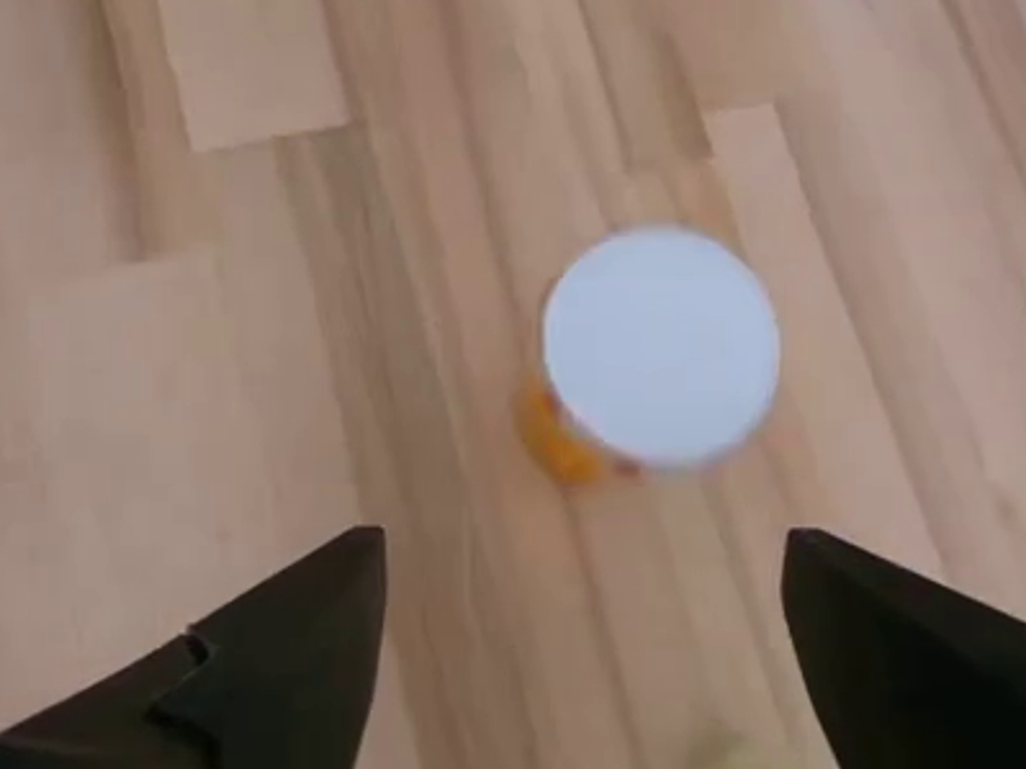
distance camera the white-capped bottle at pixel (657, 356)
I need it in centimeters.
15.3
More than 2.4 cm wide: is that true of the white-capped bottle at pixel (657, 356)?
yes
